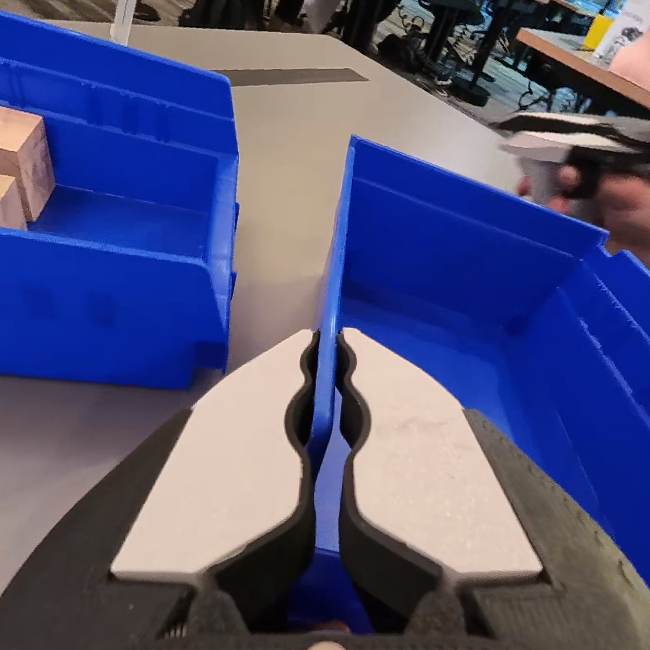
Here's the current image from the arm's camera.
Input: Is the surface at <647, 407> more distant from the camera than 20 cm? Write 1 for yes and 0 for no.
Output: 1
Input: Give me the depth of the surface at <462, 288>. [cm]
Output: The camera is 36.6 cm from the surface at <462, 288>.
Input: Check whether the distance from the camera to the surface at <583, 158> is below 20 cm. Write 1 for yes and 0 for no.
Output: 0
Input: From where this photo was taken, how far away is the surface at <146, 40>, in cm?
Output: Around 62.8 cm.
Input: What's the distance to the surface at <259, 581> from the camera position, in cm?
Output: It's roughly 6.5 cm from the lens.
